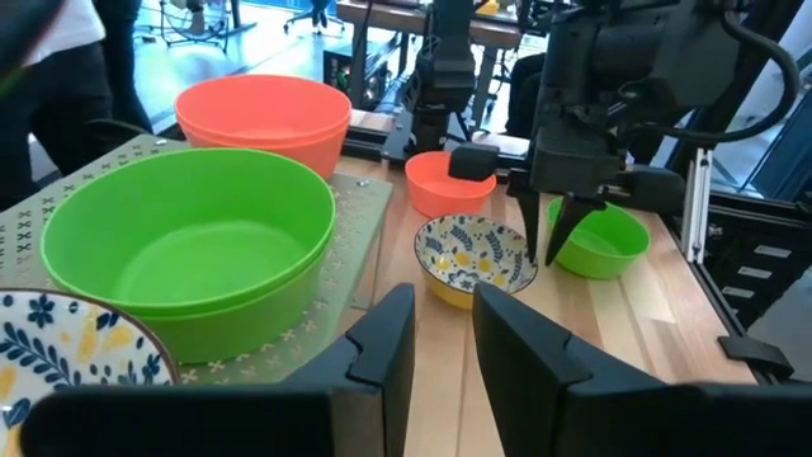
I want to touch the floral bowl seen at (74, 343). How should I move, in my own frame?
4.5 inches left, 0.8 inches down and 0.4 inches forward
